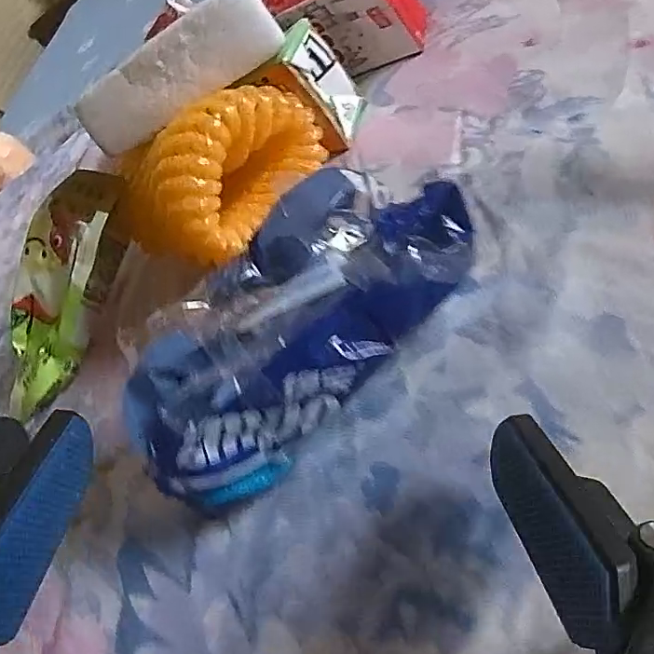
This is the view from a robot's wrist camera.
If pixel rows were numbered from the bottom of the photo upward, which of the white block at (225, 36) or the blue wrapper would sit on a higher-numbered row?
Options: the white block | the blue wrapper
the white block
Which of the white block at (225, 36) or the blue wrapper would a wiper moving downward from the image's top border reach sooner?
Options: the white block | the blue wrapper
the white block
